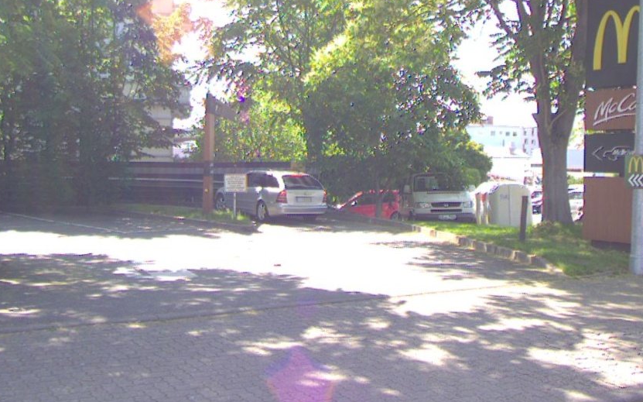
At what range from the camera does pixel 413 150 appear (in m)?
21.9

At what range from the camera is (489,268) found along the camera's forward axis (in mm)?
11291

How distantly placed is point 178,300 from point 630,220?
7325mm

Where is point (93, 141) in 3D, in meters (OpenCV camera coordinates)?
(-6.89, -1.72, 22.47)

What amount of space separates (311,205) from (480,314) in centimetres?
1267

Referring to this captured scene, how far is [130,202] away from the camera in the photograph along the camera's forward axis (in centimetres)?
2182

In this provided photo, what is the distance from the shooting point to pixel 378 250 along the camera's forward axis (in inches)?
536

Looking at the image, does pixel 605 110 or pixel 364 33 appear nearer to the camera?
pixel 605 110

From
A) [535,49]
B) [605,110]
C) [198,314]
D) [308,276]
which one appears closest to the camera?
[198,314]

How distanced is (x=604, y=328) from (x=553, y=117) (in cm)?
888

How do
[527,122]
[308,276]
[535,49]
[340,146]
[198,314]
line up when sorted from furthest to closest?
[340,146] > [527,122] > [535,49] > [308,276] > [198,314]

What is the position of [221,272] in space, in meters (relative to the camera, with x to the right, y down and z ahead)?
(-1.40, 0.95, 10.55)

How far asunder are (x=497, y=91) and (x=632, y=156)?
4.12 meters

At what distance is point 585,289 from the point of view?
995cm

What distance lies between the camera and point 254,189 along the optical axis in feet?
69.4

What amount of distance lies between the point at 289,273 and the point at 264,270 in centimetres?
36

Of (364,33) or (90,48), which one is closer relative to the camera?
(364,33)

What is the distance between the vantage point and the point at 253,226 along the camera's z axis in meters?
18.4

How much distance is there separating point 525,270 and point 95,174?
51.4ft

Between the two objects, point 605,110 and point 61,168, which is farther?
point 61,168

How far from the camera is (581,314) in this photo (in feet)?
27.4

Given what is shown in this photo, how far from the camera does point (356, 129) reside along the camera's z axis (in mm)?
23712

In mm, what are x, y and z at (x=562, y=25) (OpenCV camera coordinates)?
(4697, -3296, 15255)
